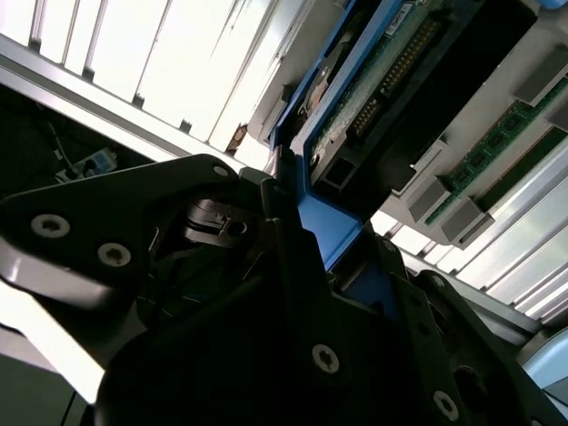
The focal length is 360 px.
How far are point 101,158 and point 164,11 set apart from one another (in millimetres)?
1087

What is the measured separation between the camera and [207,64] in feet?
0.844

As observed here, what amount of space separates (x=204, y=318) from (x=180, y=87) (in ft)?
0.775

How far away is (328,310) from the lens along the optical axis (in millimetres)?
77

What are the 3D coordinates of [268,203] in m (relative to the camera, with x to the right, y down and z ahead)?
(-0.005, -0.003, 0.110)

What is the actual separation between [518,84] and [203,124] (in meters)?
0.229

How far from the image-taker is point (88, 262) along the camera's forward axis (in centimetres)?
6.4

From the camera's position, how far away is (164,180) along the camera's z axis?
95 millimetres

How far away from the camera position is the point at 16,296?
64mm

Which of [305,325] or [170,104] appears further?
[170,104]

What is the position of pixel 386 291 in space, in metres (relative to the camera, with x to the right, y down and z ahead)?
(0.028, 0.022, 0.100)

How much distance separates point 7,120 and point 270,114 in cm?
126.9

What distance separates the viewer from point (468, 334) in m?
0.103

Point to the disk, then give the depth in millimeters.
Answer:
(384,74), 109 millimeters

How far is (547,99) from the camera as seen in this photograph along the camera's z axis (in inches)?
8.93

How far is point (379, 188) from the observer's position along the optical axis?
4.70 inches

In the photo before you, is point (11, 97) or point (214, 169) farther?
point (11, 97)

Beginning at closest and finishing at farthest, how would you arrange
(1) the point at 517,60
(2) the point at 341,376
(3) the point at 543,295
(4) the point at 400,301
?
1. (2) the point at 341,376
2. (4) the point at 400,301
3. (1) the point at 517,60
4. (3) the point at 543,295
